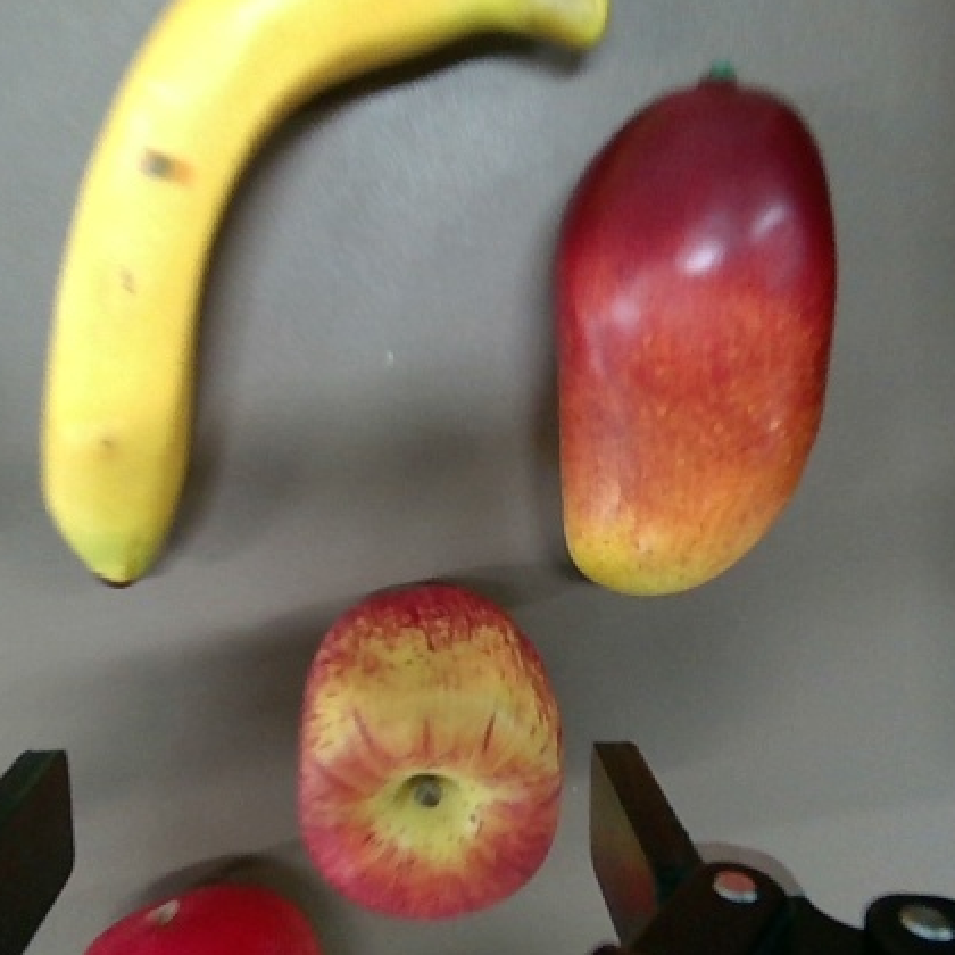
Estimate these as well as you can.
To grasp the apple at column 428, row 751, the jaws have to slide right.
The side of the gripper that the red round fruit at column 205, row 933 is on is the left.
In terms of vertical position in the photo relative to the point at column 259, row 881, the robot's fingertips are further up.
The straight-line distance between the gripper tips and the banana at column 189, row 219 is 12.1 centimetres.
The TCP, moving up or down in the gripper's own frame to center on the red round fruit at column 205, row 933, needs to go 7.4 centimetres down.
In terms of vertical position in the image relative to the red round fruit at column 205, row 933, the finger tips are further up.
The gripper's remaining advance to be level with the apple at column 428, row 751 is 2.8 centimetres.
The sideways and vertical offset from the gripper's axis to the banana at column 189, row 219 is 3.5 centimetres left and 10.7 centimetres up.
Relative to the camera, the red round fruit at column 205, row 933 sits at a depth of 22.8 centimetres.
